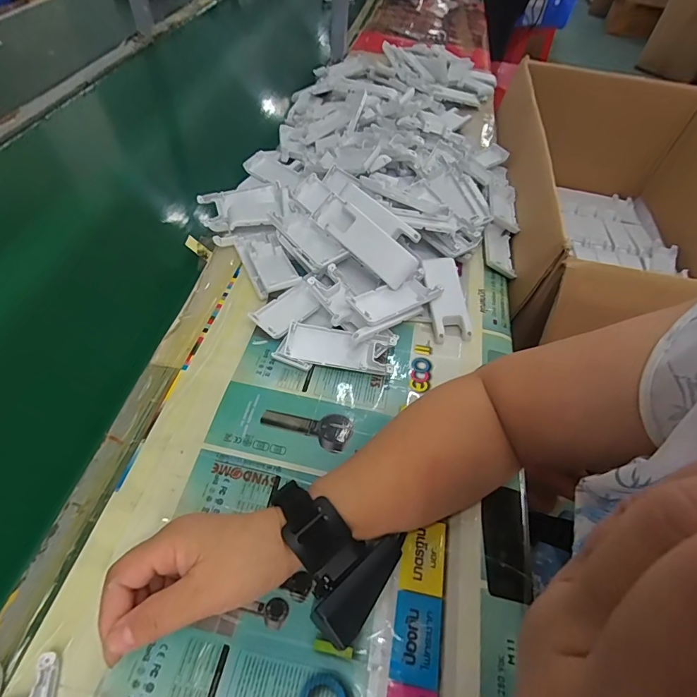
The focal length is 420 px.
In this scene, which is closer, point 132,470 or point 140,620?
point 140,620

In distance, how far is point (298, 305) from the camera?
43.3 cm

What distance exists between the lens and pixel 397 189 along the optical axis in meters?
0.511

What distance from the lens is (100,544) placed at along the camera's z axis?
0.981 ft

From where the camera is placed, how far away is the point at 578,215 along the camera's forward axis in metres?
0.831

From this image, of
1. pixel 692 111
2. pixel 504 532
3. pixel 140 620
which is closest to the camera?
pixel 140 620

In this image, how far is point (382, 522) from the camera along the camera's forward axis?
11.28 inches

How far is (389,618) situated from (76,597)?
21.2 cm

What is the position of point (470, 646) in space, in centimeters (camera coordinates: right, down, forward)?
(8.2, 20.0, 27.9)

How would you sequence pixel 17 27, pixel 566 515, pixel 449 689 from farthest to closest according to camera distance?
pixel 17 27, pixel 566 515, pixel 449 689

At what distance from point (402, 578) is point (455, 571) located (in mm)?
40

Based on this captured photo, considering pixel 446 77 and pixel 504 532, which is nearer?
pixel 504 532

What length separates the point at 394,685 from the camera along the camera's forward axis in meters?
0.267

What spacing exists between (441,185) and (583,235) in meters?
0.411

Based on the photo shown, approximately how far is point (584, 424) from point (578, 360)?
1.56 inches

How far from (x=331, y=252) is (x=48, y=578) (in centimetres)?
36.2

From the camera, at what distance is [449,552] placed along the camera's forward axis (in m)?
0.317

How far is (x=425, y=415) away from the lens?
0.321 meters

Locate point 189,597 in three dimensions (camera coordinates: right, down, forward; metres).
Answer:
(-0.088, 0.139, 0.231)

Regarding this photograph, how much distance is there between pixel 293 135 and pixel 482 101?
413 millimetres

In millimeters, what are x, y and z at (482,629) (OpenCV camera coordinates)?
(92, 194, 286)

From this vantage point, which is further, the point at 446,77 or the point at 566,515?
the point at 446,77

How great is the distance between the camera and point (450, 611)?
291mm
